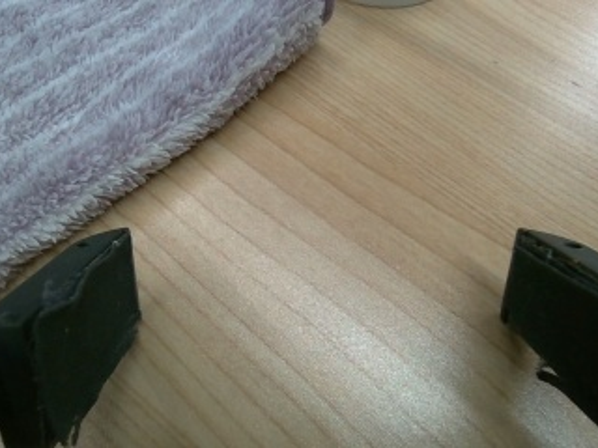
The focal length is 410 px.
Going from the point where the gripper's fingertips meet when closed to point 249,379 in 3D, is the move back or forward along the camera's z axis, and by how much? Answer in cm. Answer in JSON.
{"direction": "back", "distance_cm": 2.0}

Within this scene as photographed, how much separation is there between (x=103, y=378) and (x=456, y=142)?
11.2cm

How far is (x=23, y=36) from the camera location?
0.123 m

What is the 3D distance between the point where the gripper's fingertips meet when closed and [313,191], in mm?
16

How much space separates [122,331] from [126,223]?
0.130ft

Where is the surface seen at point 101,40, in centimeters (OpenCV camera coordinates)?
(-6.2, -5.8, 12.4)

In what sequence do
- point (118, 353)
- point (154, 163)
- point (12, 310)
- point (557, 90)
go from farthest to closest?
point (557, 90)
point (154, 163)
point (118, 353)
point (12, 310)

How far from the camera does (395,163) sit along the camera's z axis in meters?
0.121

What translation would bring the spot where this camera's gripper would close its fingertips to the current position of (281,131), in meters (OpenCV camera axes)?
(-0.010, -0.035, 0.013)

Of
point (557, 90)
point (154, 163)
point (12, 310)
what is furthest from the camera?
point (557, 90)

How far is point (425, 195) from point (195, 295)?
0.226 feet

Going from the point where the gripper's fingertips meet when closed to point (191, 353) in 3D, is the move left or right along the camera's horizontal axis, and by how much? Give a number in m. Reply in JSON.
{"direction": "left", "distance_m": 0.030}

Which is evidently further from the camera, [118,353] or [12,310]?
[118,353]

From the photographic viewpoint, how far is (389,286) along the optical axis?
0.104 meters

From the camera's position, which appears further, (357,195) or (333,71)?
(333,71)

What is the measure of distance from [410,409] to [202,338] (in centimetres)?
5.0

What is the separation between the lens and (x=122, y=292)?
80 mm

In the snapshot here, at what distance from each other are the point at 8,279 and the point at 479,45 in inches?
6.47

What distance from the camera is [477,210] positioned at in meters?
0.115

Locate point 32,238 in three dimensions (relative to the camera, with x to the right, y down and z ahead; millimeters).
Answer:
(-68, 4, 101)

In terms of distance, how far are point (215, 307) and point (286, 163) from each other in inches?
1.84

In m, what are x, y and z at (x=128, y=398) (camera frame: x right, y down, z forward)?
(-0.039, 0.040, 0.090)

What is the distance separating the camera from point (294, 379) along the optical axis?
0.306 feet

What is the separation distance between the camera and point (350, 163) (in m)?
0.121

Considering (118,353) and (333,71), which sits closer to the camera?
(118,353)

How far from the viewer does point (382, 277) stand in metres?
0.105

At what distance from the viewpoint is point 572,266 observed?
2.80 inches
